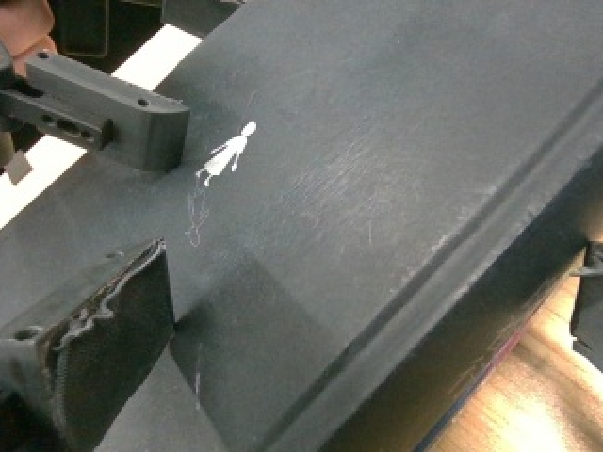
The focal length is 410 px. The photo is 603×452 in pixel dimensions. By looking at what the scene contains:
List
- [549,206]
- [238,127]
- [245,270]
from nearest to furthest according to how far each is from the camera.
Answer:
1. [549,206]
2. [245,270]
3. [238,127]

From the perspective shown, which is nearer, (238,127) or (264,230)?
(264,230)

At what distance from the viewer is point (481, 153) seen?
0.074 m

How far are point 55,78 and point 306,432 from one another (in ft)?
0.372

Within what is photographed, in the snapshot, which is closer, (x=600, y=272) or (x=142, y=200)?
(x=600, y=272)

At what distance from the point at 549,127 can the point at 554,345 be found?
0.262 ft

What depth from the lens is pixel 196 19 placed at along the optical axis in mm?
181

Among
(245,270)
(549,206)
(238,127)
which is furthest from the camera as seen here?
(238,127)

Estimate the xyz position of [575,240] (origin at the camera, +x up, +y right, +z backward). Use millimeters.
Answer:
(-3, 49, -69)

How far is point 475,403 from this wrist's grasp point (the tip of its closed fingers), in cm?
6.1

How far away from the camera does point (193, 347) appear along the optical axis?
3.32 inches

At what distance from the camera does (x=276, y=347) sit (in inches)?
2.96

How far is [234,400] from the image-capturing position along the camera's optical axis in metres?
0.074

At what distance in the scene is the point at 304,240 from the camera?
8.4cm

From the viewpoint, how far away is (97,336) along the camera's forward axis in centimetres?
6.3

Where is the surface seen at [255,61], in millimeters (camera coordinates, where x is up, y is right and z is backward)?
(53, -14, -132)

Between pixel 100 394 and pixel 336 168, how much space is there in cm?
5.9

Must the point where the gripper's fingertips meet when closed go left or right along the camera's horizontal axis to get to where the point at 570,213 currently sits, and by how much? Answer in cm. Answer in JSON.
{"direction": "right", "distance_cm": 2.8}

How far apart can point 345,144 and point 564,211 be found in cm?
4.6

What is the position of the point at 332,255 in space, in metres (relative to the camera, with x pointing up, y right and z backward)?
(-0.006, 0.006, -0.079)

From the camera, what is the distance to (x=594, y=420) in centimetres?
10.6

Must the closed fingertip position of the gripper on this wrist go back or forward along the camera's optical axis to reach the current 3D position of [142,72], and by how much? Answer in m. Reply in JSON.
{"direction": "forward", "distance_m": 0.246}

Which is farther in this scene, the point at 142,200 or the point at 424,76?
the point at 142,200

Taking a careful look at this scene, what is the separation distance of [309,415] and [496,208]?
4.7 centimetres

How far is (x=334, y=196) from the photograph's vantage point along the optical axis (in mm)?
86

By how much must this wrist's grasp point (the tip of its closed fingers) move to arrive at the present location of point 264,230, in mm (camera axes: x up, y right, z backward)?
(5, -26, 20)

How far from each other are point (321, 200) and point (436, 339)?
37mm
